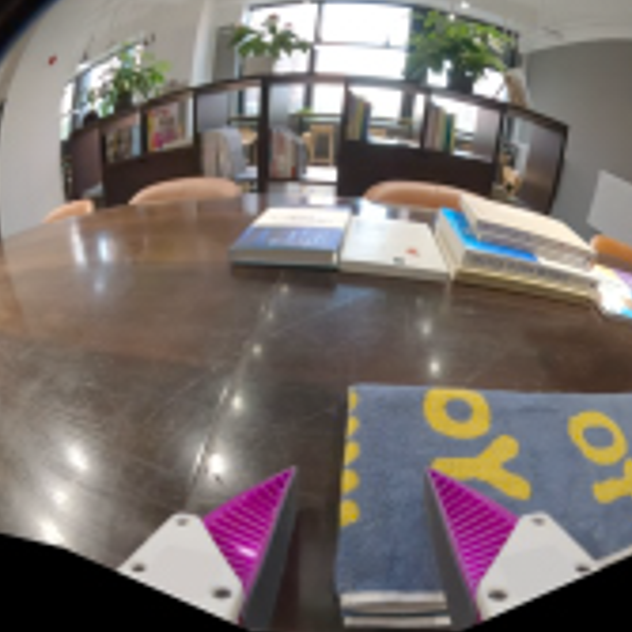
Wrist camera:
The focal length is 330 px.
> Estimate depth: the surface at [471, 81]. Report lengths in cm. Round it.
Approximately 118 cm
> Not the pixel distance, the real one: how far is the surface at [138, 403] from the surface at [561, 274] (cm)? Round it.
Approximately 56 cm
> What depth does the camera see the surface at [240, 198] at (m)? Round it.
Approximately 0.78 m
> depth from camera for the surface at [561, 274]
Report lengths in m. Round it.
Approximately 0.40 m
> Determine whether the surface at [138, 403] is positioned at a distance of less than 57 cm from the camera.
Yes
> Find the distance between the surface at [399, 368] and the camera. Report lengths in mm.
Approximately 289 mm
